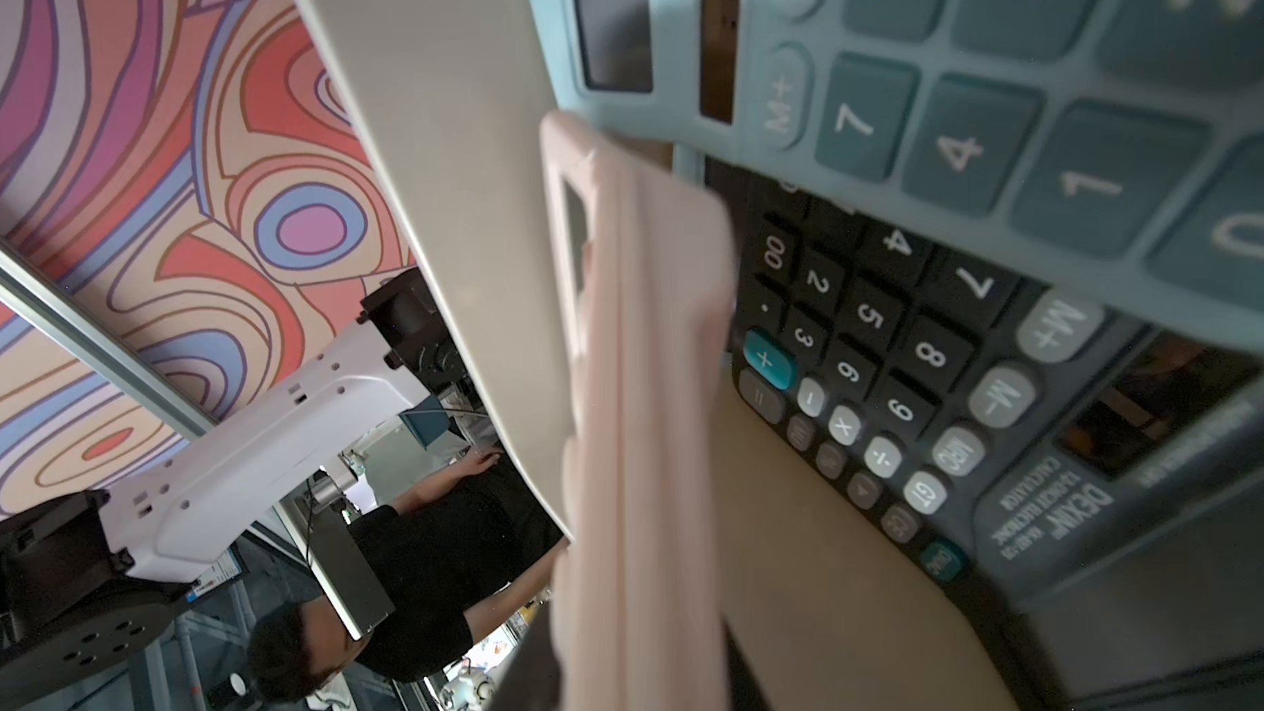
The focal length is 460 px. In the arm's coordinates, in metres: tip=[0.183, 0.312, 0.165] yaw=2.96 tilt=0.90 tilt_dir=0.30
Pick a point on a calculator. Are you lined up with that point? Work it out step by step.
Calculator: at (1006, 145)
Spot straight below the gripper: (871, 387)
Gap right in the picture ≈ 0.003 m
Gap up in the picture ≈ 0.073 m
Picture right, in the arm's axes = (cos(yaw), sin(yaw)) = (cos(2.96), sin(2.96)) = (-0.984, 0.181)
Picture up, in the arm's axes = (-sin(yaw), cos(yaw)) = (-0.181, -0.984)
Move = gap right × picture right + gap up × picture up = 0.003 × (-0.984, 0.181) + 0.073 × (-0.181, -0.984) = (-0.016, -0.071) m
New position = tip + move = (0.183, 0.312) + (-0.016, -0.071) = (0.167, 0.241) m
Length of the move = √((-0.016)² + (-0.071)²) = 0.073 m
Lined up (within 0.02 m)? 0.073 ≥ 0.02, so no
